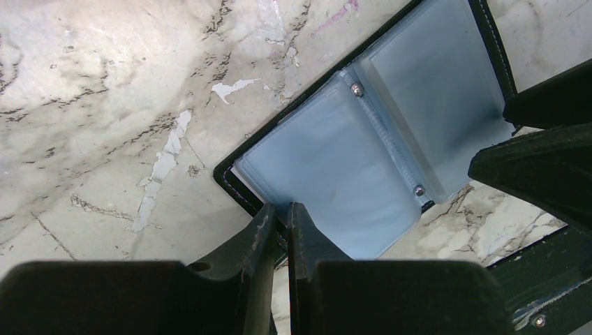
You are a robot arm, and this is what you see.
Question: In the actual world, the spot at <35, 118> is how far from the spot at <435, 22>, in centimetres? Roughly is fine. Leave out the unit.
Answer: 17

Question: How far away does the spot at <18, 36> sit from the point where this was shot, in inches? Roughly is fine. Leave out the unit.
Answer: 4

